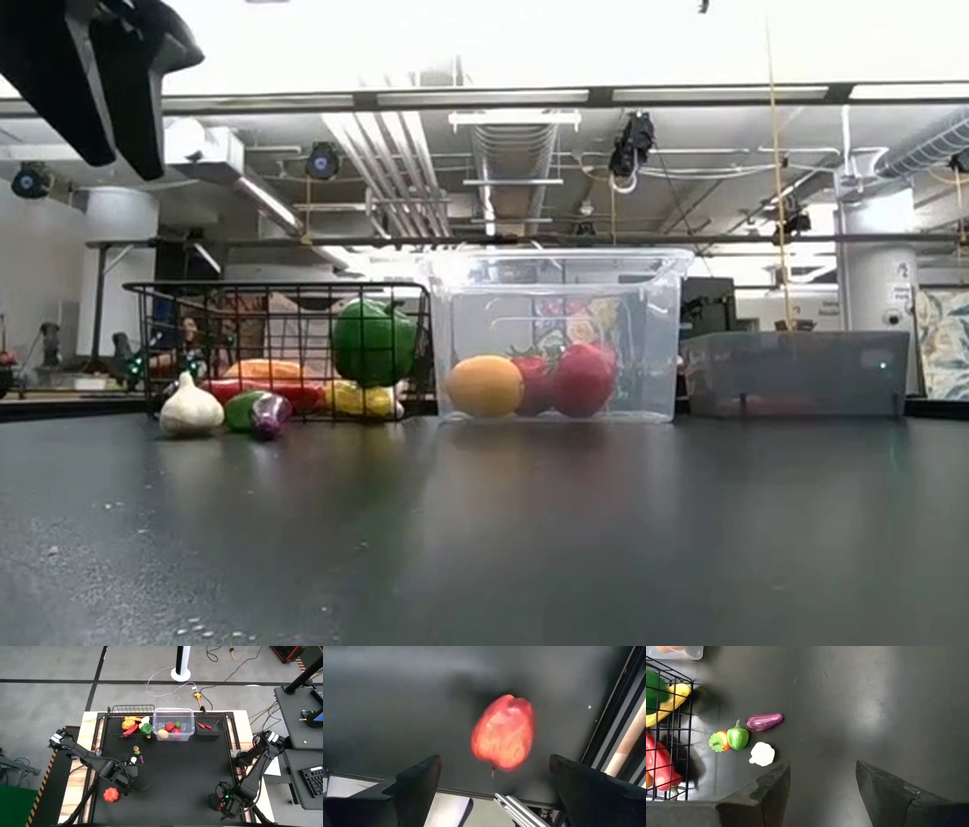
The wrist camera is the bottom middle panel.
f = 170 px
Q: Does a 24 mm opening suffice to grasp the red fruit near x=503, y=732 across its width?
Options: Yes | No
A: No
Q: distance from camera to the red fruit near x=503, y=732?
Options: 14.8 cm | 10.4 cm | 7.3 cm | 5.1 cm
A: 14.8 cm
